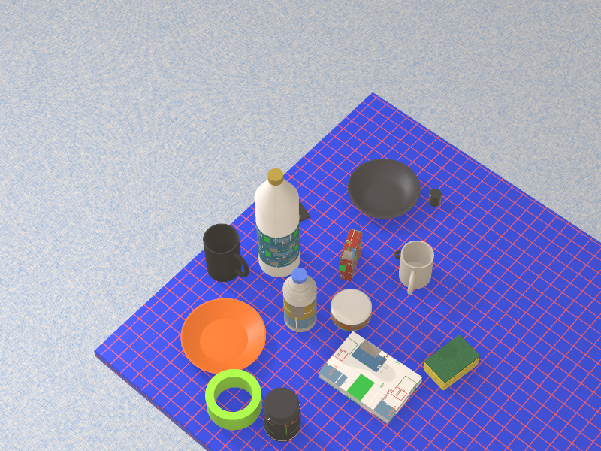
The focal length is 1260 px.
Q: Estimate, in the real 3D scene, the distance from the jar near x=282, y=414 to the sponge near x=451, y=362. Roughly is fine.
A: The straight-line distance between the jar near x=282, y=414 and the sponge near x=451, y=362 is 0.4 meters.
Q: What's the depth to the jar near x=282, y=414? Roughly is fine.
A: The estimated depth of the jar near x=282, y=414 from the camera is 2.4 meters.
Q: i need the depth for the mug near x=415, y=264
Roughly is fine.
A: Judging by eye, the mug near x=415, y=264 is 2.7 meters from the camera.
Q: Measure the straight-line distance from the point at x=247, y=73 to the mug near x=415, y=264. Roughly is fine.
A: The distance separating the point at x=247, y=73 and the mug near x=415, y=264 is roughly 1.5 meters.
Q: From this vantage point, how far off is the point at x=366, y=313? Roughly is fine.
A: Relative to the camera, the point at x=366, y=313 sits at a depth of 2.6 meters.
Q: Which object has the greater depth, the sponge near x=451, y=362 or the point at x=247, y=73?
A: Of the sponge near x=451, y=362 and the point at x=247, y=73, the one farther from the camera is the point at x=247, y=73.
Q: Is the camera more than 6 meters away from the point at x=453, y=397? (yes/no)
A: No
